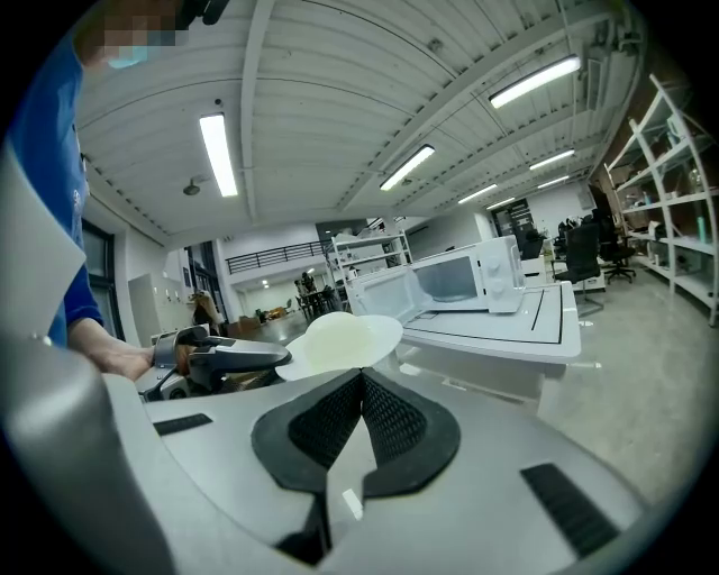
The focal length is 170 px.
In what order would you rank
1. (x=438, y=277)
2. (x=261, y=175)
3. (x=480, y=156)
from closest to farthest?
(x=438, y=277) < (x=261, y=175) < (x=480, y=156)

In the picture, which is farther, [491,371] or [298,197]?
[298,197]

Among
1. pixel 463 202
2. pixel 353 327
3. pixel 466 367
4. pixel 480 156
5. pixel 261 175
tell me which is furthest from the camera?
pixel 463 202

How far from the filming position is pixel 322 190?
9.663ft

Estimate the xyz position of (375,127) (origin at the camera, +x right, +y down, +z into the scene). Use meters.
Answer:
(0.181, -2.045, 1.723)

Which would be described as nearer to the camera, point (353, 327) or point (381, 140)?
point (353, 327)

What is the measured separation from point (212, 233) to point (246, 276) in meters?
2.314

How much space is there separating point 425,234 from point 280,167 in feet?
14.533

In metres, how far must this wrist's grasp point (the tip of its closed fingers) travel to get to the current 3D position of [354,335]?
0.074

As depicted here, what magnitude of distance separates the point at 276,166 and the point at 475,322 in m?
2.685

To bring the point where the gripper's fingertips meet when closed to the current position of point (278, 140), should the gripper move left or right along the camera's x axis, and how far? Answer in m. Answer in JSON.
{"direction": "left", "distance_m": 0.983}

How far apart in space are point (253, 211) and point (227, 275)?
3.231 m

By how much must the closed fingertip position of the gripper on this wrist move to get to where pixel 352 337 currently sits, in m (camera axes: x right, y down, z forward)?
(-0.003, 0.004, 0.073)

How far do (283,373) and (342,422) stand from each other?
0.093 m

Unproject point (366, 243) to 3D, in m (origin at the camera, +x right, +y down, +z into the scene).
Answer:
(0.110, -0.926, 3.668)

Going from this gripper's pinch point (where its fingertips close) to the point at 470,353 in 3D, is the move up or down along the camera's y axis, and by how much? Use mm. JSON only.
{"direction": "down", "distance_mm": 132}

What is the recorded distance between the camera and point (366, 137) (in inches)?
74.15

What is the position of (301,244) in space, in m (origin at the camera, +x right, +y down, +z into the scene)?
(-1.791, -1.218, 4.817)

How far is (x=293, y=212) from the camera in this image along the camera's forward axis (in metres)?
3.308

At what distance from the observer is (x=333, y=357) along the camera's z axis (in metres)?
0.169

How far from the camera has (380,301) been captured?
2.094 ft

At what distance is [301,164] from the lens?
2045 millimetres

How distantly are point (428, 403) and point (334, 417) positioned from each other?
0.164 feet

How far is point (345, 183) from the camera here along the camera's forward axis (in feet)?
9.625

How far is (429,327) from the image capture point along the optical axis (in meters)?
0.608

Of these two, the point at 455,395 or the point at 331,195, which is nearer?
the point at 455,395

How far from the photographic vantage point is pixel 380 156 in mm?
2296
